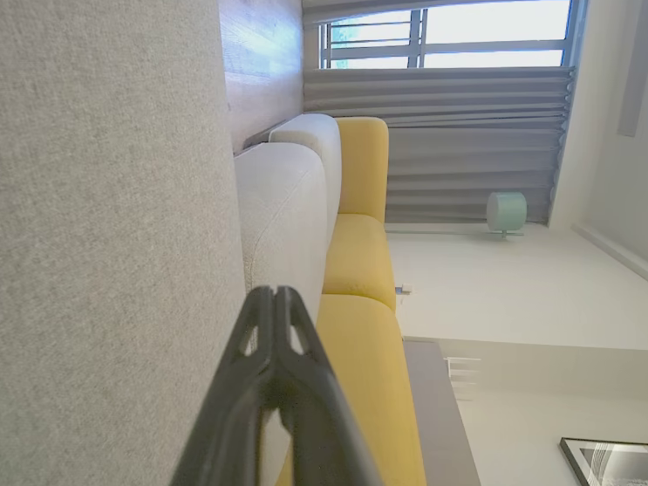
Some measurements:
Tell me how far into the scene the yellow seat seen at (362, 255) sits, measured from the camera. The yellow seat seen at (362, 255) appears at a camera distance of 2.19 m.
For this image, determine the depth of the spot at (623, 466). The depth of the spot at (623, 466) is 1.67 m.
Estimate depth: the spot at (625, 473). Along the camera's viewing axis, the spot at (625, 473) is 1.64 m out.
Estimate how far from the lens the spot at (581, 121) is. From where the picture was taken, the spot at (581, 121) is about 3.44 m away.
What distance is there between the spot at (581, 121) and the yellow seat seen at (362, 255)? Measured point to point, the spot at (581, 121) and the yellow seat seen at (362, 255) are 2.33 m apart.
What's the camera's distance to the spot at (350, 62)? The distance from the camera to the spot at (350, 62) comes out to 3.61 m.
